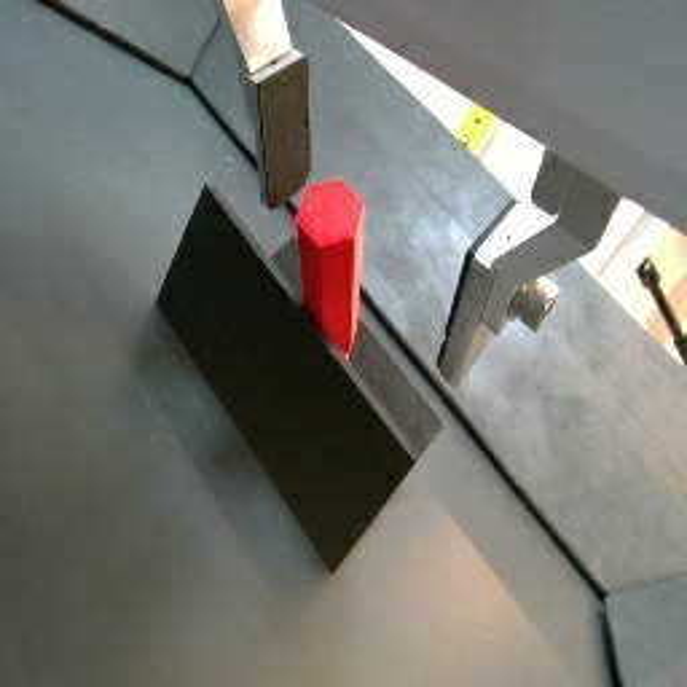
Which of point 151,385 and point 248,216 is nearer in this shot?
point 151,385

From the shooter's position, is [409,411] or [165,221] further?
[165,221]

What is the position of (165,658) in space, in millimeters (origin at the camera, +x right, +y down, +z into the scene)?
(-43, 59, 104)

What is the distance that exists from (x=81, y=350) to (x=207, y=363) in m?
0.048

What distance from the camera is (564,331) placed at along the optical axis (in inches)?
15.73

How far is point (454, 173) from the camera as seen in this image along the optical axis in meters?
0.455

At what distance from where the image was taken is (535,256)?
94mm

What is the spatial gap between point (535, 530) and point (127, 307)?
312mm

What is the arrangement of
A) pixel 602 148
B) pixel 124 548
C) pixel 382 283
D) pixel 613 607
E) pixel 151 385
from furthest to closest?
pixel 382 283, pixel 613 607, pixel 151 385, pixel 124 548, pixel 602 148

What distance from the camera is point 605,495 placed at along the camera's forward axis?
348mm

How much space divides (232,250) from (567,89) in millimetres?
133

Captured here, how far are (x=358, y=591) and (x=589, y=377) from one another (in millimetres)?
320

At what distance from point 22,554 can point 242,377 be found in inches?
3.40

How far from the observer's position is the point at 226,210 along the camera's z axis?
0.561ft

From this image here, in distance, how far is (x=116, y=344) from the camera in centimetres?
16.0

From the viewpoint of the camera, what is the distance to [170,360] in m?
0.175

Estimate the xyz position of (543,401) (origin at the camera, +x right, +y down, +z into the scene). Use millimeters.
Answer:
(185, 37, 373)

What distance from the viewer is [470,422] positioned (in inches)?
14.24

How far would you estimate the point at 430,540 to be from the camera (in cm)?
21.9

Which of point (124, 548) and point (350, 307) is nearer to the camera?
point (124, 548)

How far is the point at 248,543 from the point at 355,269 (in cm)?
7.9

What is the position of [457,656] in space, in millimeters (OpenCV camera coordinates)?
(52, 98, 177)

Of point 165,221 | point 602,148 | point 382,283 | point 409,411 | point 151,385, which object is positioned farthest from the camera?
point 382,283
